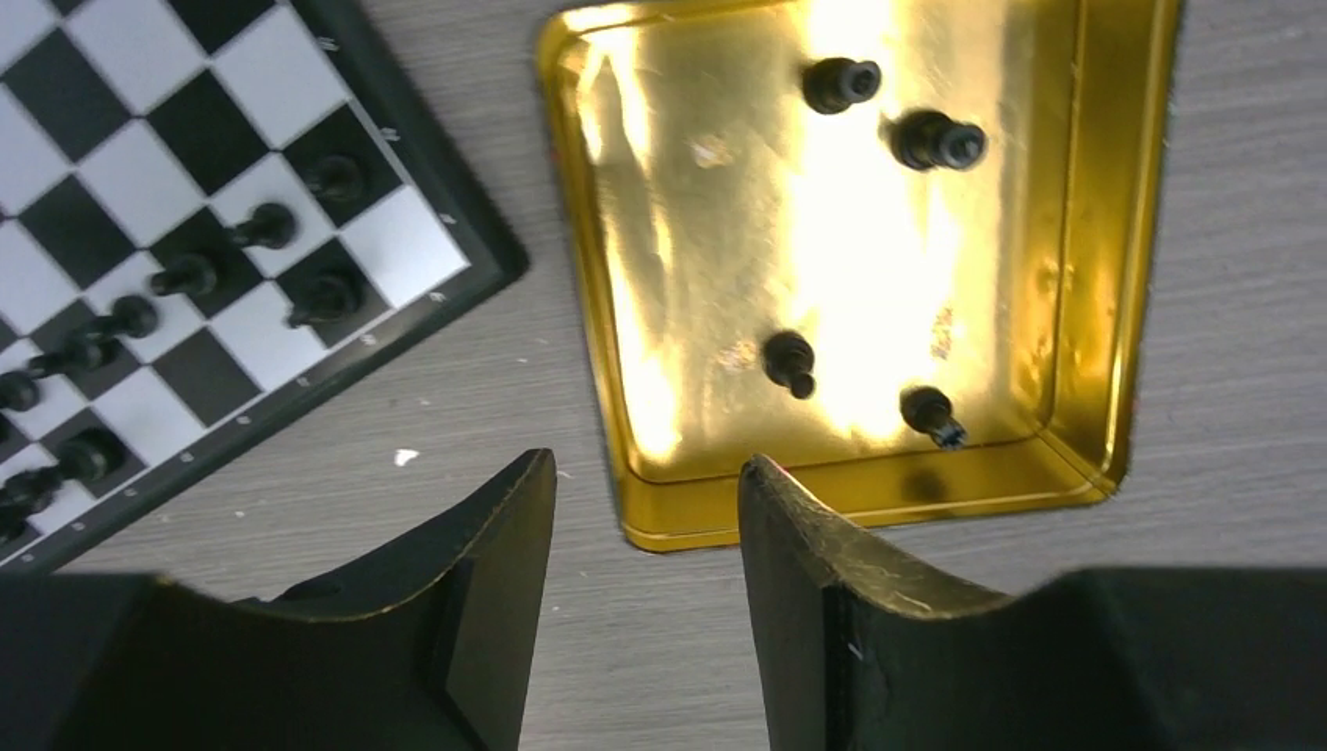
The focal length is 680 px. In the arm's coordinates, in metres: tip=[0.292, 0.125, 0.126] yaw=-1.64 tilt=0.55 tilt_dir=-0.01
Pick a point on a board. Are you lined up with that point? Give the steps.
Board: at (182, 102)
Going straight down, the gripper lands at: (657, 335)
Error right in the image ≈ -0.155 m
Error up in the image ≈ 0.081 m
Image right, in the arm's axes = (cos(yaw), sin(yaw)) = (cos(-1.64), sin(-1.64)) = (-0.069, -0.998)
Image up, in the arm's axes = (-sin(yaw), cos(yaw)) = (0.998, -0.069)
Move = error right · image right + error up · image up = -0.155 · (-0.069, -0.998) + 0.081 · (0.998, -0.069) = (0.092, 0.149) m
Goal = tip + move = (0.292, 0.125) + (0.092, 0.149) = (0.384, 0.274) m
Length of the move = √(0.092² + 0.149²) = 0.175 m
Lined up (within 0.02 m)? 0.175 ≥ 0.02, so no
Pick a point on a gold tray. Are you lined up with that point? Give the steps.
Gold tray: at (955, 280)
Going straight down, the gripper lands at: (657, 335)
Error right in the image ≈ 0.109 m
Error up in the image ≈ 0.021 m
Image right, in the arm's axes = (cos(yaw), sin(yaw)) = (cos(-1.64), sin(-1.64)) = (-0.069, -0.998)
Image up, in the arm's axes = (-sin(yaw), cos(yaw)) = (0.998, -0.069)
Move = error right · image right + error up · image up = 0.109 · (-0.069, -0.998) + 0.021 · (0.998, -0.069) = (0.013, -0.110) m
Goal = tip + move = (0.292, 0.125) + (0.013, -0.110) = (0.305, 0.015) m
Length of the move = √(0.013² + (-0.110)²) = 0.111 m
Lined up (within 0.02 m)? 0.111 ≥ 0.02, so no
